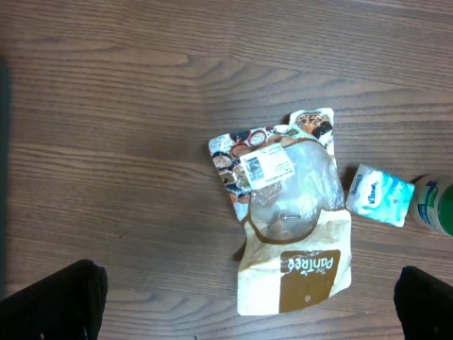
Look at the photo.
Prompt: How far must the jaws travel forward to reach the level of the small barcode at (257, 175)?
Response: 8 inches.

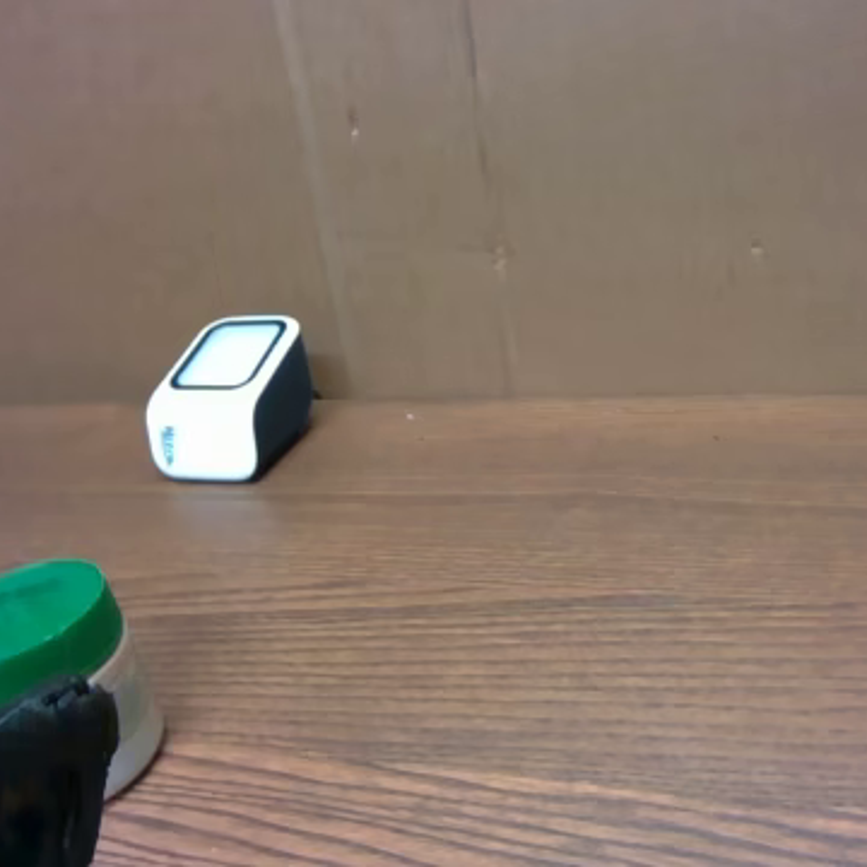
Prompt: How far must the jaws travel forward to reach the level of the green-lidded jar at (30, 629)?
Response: 6 inches.

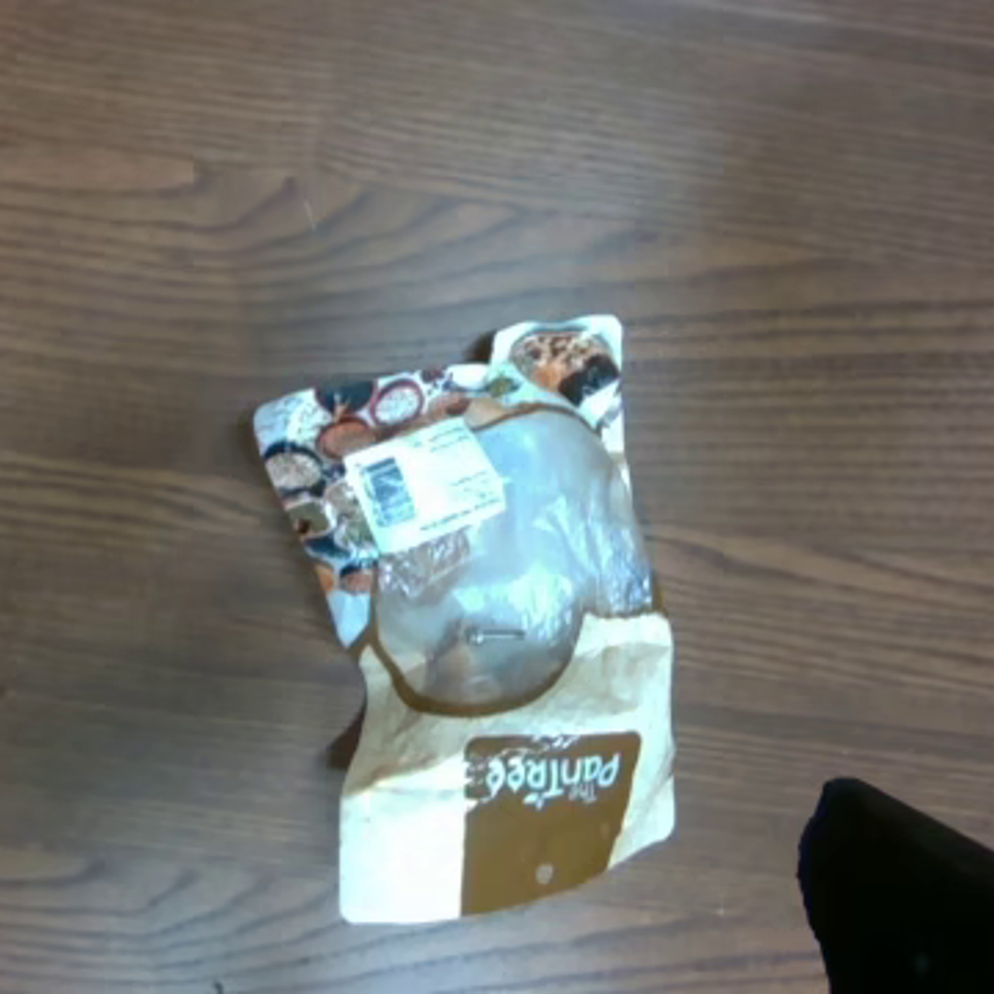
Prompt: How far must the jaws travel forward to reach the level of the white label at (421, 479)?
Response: 9 inches.

